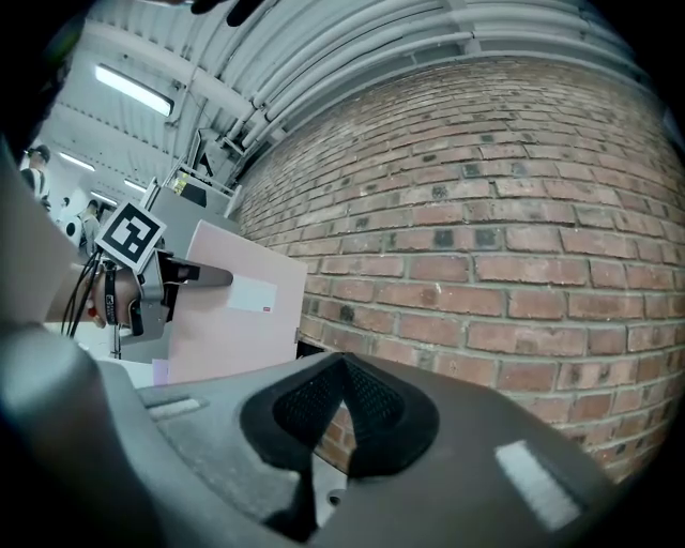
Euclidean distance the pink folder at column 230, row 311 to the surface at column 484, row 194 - 0.54 m.
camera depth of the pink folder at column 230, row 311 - 0.23 m.
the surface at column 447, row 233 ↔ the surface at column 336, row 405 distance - 0.34 m.
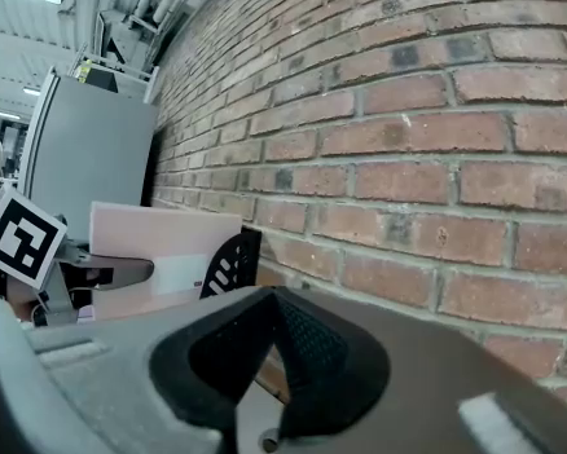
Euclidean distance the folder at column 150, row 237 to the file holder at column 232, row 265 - 0.14 m.
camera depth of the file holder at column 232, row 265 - 0.32 m.
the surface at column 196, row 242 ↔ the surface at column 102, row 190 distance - 0.76 m.
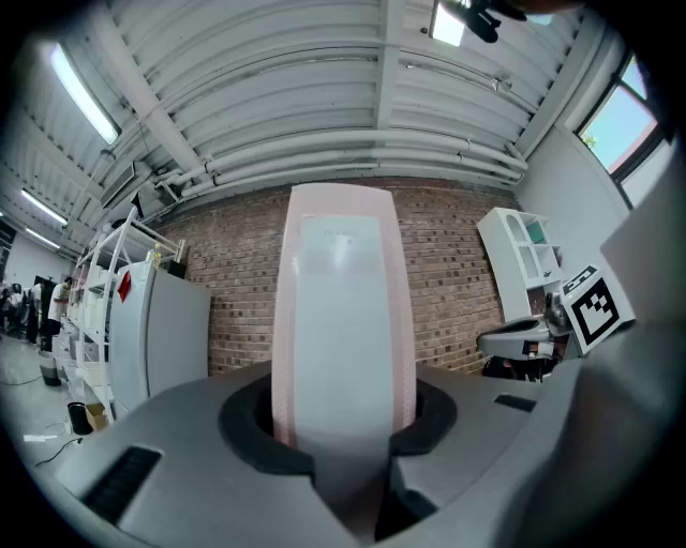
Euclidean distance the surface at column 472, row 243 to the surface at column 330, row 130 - 1.68 m.
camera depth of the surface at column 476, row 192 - 1.43 m.
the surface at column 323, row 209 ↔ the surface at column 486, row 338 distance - 0.27 m.
